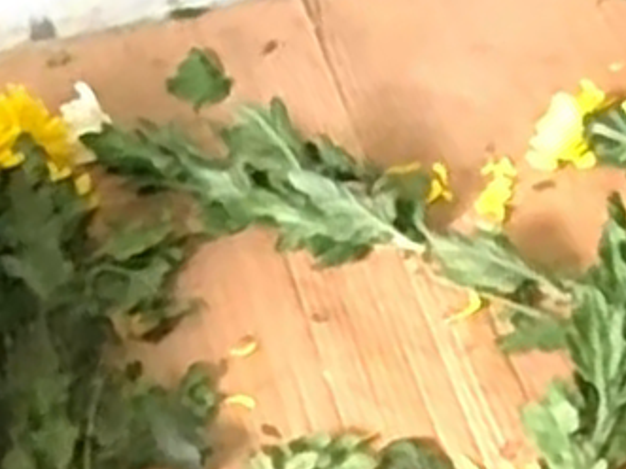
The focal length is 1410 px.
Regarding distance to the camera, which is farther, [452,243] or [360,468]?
[452,243]

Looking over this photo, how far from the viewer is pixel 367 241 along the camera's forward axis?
3.624 feet

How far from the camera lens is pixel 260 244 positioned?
1.137 metres

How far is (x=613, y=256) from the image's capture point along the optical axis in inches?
40.55

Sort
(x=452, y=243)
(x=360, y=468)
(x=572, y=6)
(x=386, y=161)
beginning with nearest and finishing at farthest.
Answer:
(x=360, y=468) → (x=452, y=243) → (x=386, y=161) → (x=572, y=6)

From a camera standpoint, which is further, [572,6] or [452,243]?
[572,6]

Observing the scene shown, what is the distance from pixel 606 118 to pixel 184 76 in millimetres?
381

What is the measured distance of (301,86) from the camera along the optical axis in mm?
1260

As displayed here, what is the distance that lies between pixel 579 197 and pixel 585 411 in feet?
0.774

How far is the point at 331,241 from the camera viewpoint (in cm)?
110.9

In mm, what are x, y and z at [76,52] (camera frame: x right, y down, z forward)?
(-215, -166, 1308)

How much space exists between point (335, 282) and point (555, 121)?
9.24 inches

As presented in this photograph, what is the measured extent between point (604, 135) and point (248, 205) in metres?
0.295

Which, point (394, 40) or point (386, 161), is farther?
point (394, 40)

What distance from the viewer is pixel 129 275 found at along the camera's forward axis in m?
1.114

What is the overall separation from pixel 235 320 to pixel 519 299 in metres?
0.216

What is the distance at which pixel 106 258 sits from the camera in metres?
1.128

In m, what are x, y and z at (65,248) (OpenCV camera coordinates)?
(-0.192, 0.011, 1.102)

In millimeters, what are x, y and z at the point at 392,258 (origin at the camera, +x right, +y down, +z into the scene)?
(62, 19, 1101)

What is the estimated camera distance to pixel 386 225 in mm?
1097

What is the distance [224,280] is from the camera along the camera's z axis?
1.109m

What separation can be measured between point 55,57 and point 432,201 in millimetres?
393

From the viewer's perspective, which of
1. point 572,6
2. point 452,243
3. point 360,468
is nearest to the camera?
point 360,468
